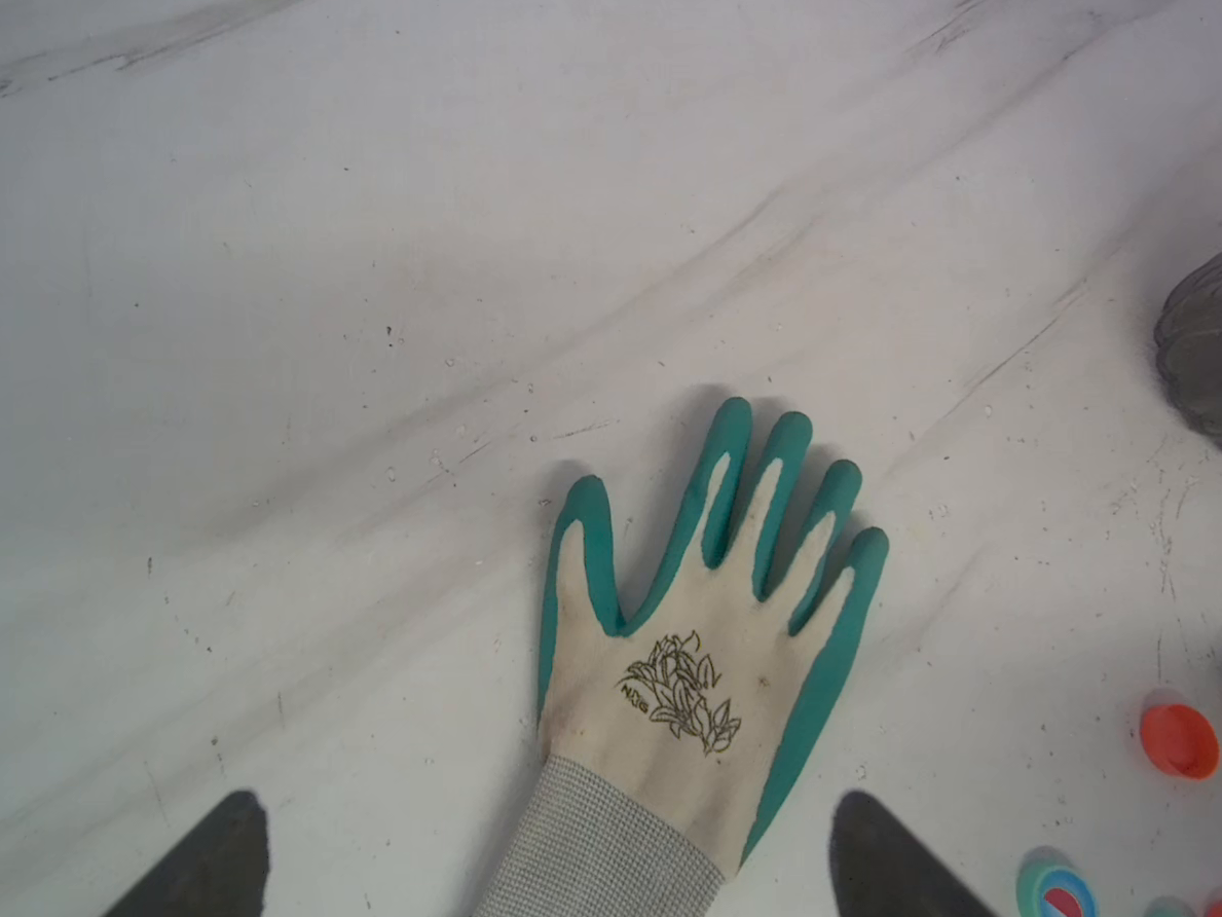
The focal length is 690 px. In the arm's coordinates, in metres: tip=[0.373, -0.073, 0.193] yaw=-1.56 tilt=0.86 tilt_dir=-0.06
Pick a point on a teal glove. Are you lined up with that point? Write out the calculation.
Teal glove: pixel (698, 655)
Going straight down, the gripper lands at: (522, 775)
Error right in the picture ≈ 0.066 m
Error up in the picture ≈ 0.039 m
Picture right, in the arm's axes = (cos(yaw), sin(yaw)) = (cos(-1.56), sin(-1.56)) = (0.011, -1.000)
Picture up, in the arm's axes = (-sin(yaw), cos(yaw)) = (1.000, 0.011)
Move = error right * picture right + error up * picture up = 0.066 * (0.011, -1.000) + 0.039 * (1.000, 0.011) = (0.040, -0.066) m
Goal = tip + move = (0.373, -0.073) + (0.040, -0.066) = (0.413, -0.139) m
Distance to move = sqrt(0.040^2 + (-0.066)^2) = 0.077 m
Lined up (within 0.02 m)? 0.077 >= 0.02, so no
